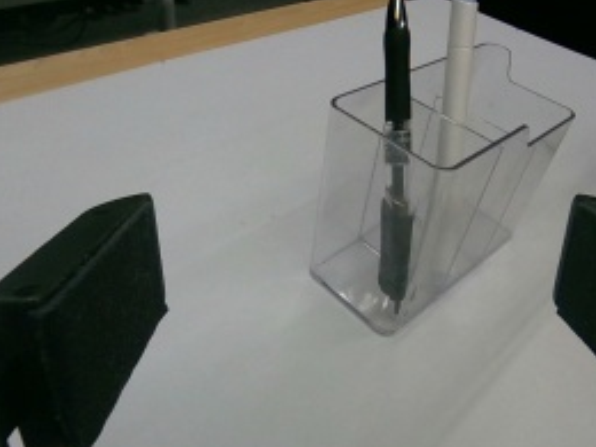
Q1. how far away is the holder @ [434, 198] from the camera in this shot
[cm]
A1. 18.6 centimeters

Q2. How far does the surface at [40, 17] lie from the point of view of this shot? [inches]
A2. 83.3 inches

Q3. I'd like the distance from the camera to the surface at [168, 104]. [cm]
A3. 39.5 centimeters

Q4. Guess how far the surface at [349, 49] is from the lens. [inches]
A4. 19.8 inches

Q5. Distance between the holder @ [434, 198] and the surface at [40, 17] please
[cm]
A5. 237.3 centimeters

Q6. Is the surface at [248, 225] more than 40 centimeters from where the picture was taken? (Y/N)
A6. N

